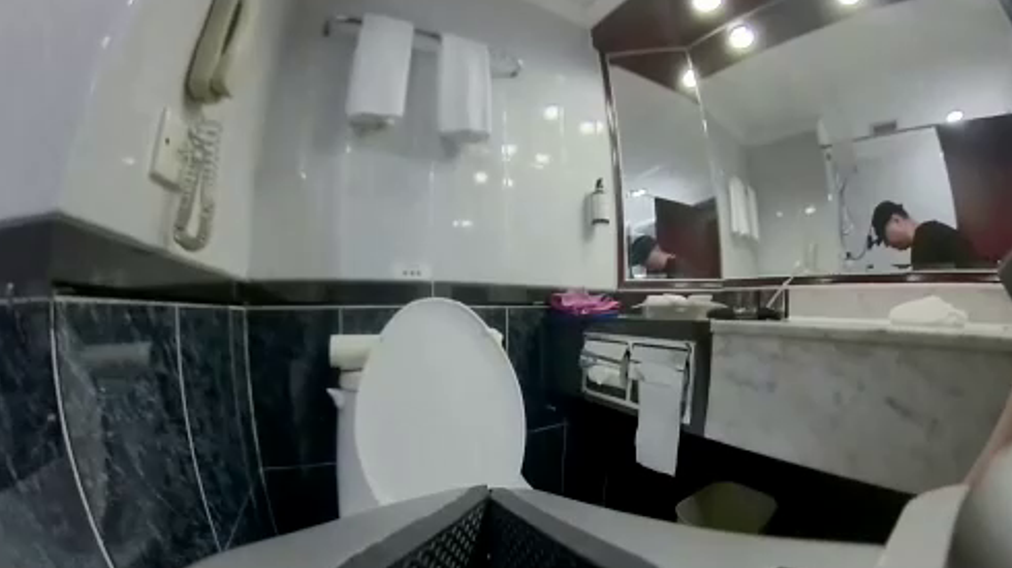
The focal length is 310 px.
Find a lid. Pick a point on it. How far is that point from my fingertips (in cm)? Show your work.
Where the fingertips would meet: pixel (512, 475), depth ≈ 11.0 cm
Lid: pixel (440, 414), depth ≈ 61.9 cm
Forward = object depth - fingertip depth = 61.9 - 11.0 = 50.9 cm
Right of the fingertips ≈ -11.1 cm
Down from the fingertips ≈ 11.5 cm
Straight-line distance = √(forward² + right² + down²) = √(50.9² + (-11.1)² + 11.5²) = 53.4 cm
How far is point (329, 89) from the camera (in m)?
0.656
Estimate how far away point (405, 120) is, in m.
0.756
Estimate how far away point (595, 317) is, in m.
0.799
